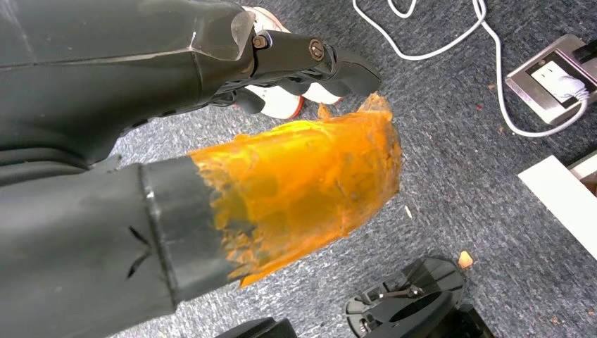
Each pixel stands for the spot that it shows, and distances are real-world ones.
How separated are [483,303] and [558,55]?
423mm

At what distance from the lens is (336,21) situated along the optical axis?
683 mm

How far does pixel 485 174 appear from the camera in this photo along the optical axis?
51.4cm

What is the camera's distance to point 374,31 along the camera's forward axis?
2.101ft

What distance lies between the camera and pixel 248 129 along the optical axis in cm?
74.2

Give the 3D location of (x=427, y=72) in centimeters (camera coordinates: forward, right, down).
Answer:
(57.9, 24.7, -18.0)

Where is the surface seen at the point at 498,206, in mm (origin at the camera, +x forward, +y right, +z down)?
(500, 332, 66)

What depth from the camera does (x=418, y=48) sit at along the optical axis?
1.945 ft

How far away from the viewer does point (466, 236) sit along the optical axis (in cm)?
51.6

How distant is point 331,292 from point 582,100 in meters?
0.53

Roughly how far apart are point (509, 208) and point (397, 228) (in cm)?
18.3

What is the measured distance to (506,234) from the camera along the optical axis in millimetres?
491

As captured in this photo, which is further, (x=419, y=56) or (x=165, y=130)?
(x=165, y=130)

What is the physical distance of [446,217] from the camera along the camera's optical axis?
1.751 feet

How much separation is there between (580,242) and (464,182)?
176 millimetres

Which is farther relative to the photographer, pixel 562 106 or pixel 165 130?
pixel 165 130

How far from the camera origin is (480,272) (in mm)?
500

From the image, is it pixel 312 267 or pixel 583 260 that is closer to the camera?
pixel 583 260

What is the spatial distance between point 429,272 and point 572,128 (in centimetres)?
31.9

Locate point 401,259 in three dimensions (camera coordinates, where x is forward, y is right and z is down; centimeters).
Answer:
(55.9, 19.0, 17.2)

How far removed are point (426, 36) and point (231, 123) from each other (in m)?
0.48
